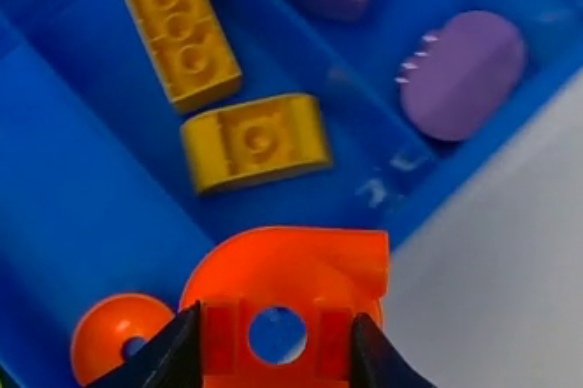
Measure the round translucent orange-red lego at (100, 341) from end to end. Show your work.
Real size ≈ 4.3 cm
Opposite edges: (72, 367), (150, 297)
Size in the image = √((150 - 72)² + (367 - 297)²) = 105 px
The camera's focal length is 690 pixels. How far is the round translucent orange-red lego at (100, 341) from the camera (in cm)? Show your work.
Depth = focal length · real size / size in the image = 690 · 4.3 / 105 = 28.3 cm
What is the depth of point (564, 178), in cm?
32.2
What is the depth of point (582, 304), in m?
0.313
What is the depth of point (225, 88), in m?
0.302
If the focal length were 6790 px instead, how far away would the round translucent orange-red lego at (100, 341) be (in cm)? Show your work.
Depth = focal length · real size / size in the image = 6790 · 4.3 / 105 = 278.1 cm
